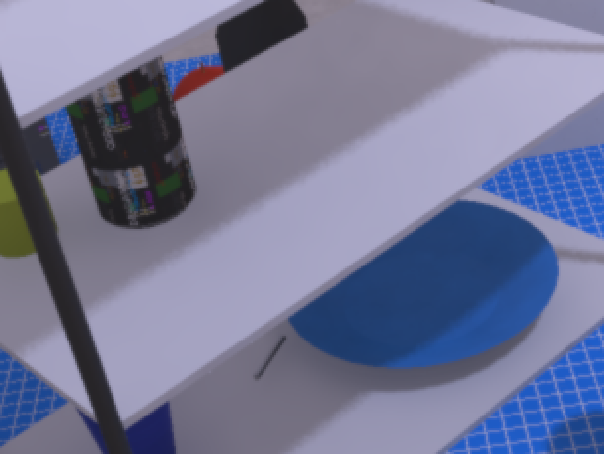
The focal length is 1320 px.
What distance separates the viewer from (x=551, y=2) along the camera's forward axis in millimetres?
1111

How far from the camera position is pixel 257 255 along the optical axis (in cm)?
80.0

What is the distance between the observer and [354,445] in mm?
918

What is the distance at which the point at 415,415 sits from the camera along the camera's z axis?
3.059ft

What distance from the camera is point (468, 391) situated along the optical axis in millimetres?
943

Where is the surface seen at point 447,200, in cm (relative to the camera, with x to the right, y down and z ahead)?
(9.0, -1.6, 81.5)

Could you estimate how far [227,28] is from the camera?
1.059 metres

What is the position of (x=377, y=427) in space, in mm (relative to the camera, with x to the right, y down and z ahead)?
(54, 142, 929)

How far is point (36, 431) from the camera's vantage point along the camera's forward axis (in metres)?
0.991

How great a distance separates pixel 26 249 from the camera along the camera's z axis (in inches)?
33.22

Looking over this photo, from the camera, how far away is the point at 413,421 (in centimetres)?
92.8
